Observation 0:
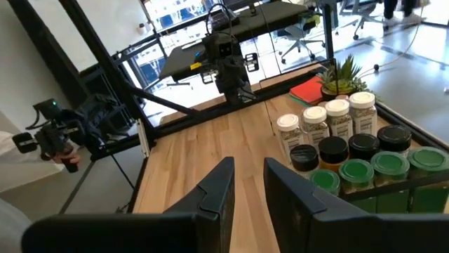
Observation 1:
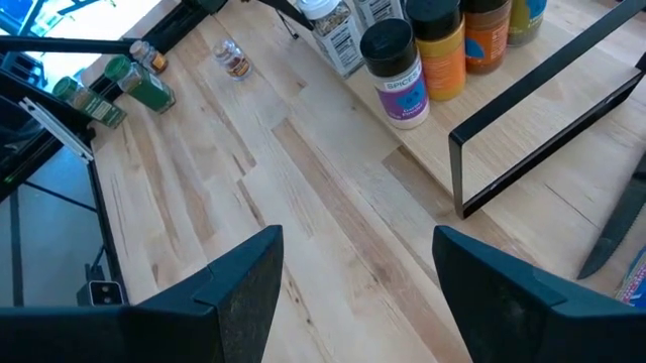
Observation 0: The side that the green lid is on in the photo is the right.
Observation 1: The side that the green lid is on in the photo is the left.
